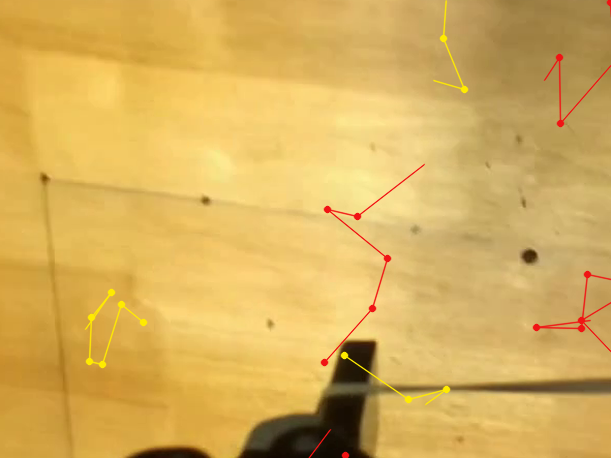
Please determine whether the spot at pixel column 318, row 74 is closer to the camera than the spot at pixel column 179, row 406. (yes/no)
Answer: yes
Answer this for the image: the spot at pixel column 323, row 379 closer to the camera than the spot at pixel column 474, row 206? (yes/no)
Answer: no
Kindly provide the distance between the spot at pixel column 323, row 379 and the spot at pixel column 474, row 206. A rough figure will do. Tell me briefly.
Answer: Best guess: 15cm.
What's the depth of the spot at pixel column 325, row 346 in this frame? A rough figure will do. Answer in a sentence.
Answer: I'd estimate 48cm.
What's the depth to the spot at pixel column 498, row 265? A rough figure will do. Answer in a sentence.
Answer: It's 43cm away.
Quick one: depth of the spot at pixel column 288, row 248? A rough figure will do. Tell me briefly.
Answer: 47cm, roughly.
